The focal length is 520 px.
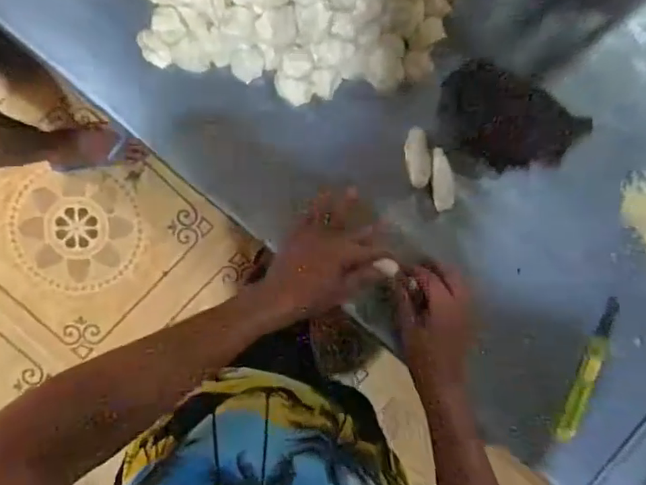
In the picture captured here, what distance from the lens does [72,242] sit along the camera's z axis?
137.6 centimetres

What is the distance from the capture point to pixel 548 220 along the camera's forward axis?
2.054 ft

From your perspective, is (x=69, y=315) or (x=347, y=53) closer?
(x=347, y=53)

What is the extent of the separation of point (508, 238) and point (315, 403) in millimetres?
311

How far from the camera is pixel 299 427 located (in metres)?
0.511

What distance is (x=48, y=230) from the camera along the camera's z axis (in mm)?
1371

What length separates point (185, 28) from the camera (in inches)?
22.80

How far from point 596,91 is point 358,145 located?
441 mm

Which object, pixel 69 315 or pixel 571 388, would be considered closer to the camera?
pixel 571 388

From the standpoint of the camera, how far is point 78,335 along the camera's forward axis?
1366 millimetres

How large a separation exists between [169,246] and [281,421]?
3.131 ft

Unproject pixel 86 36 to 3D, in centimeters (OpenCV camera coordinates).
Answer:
(-32.7, -28.5, 75.4)

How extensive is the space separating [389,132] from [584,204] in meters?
0.251

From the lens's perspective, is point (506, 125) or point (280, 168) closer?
point (506, 125)

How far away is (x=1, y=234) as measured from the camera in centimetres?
136.8

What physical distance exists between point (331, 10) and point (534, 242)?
0.357 meters

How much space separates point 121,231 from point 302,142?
0.832m

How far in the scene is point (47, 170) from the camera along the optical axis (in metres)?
1.358

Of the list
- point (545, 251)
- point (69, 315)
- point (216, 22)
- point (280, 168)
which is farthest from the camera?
point (69, 315)

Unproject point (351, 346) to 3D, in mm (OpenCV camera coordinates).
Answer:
(38, 136, 666)

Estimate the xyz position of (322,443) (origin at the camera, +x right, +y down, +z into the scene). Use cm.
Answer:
(0.0, 19.4, 49.1)

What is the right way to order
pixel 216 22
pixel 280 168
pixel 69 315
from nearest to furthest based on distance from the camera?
1. pixel 216 22
2. pixel 280 168
3. pixel 69 315

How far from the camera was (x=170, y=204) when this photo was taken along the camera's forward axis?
1.361 meters
